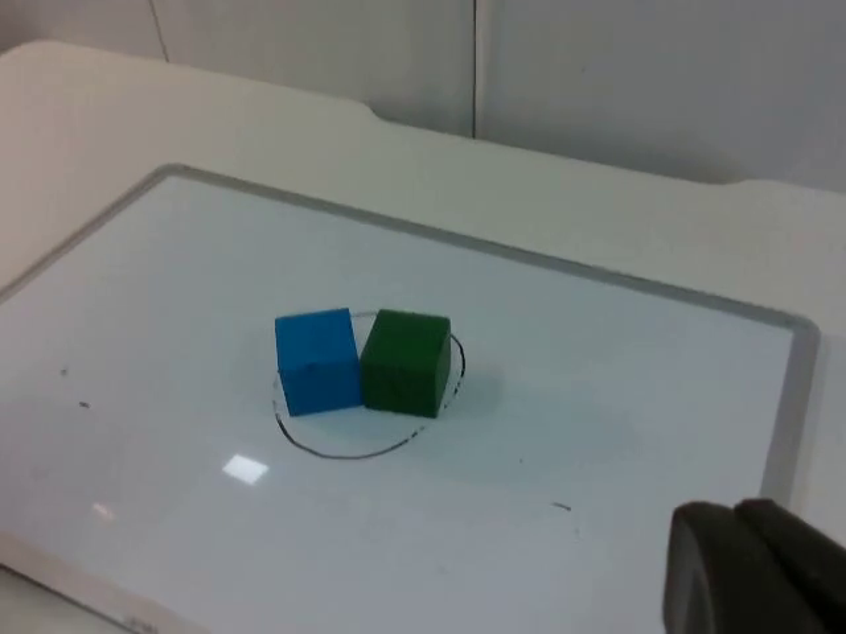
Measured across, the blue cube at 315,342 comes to 4.9 cm.
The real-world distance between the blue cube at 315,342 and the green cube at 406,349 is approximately 5.8 cm.
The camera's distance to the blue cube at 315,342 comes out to 50.9 cm.
